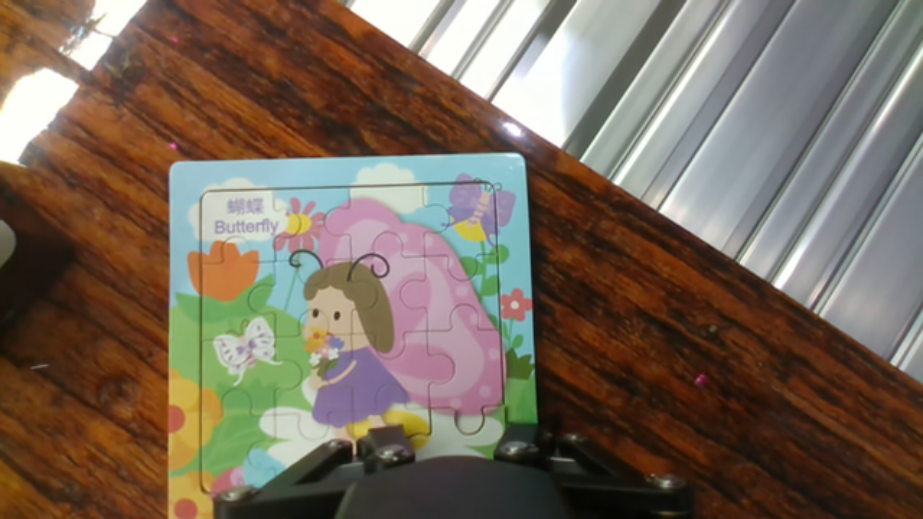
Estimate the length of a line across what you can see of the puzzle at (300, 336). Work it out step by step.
Actual size ≈ 14.7 cm
Edges: (171, 340), (531, 329)
Apparent size = √((531 - 171)² + (340 - 329)²) = 360 px
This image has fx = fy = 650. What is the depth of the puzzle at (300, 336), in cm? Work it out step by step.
Distance from the camera = focal length × actual size / apparent size = 650 × 14.7 / 360 = 26.5 cm
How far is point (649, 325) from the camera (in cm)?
27.5
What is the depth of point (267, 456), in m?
0.262
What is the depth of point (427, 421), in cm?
26.4
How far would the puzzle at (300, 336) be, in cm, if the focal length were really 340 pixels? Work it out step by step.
Distance from the camera = focal length × actual size / apparent size = 340 × 14.7 / 360 = 13.9 cm
